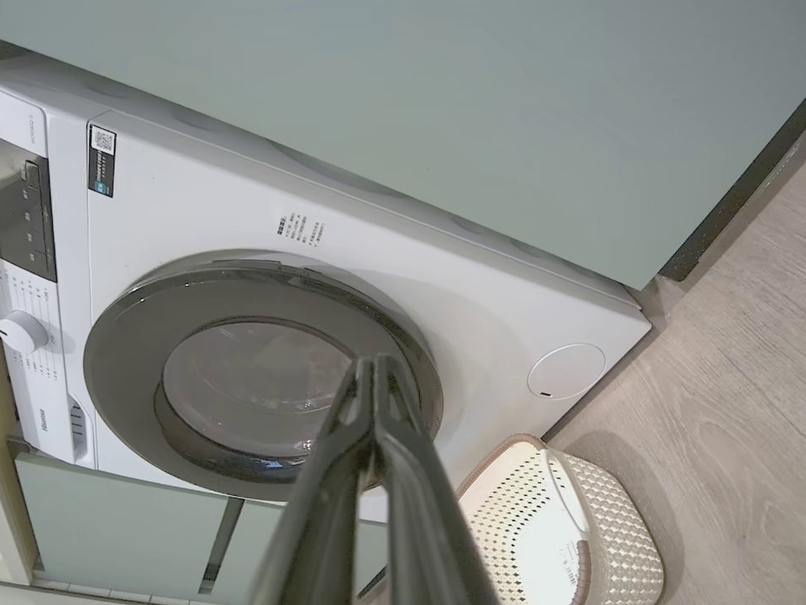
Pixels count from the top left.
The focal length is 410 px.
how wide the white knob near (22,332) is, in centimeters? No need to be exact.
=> The white knob near (22,332): about 6 cm.
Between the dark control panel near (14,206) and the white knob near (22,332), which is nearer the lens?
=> It's the dark control panel.
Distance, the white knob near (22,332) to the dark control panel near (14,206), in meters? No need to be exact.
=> It's about 0.17 m.
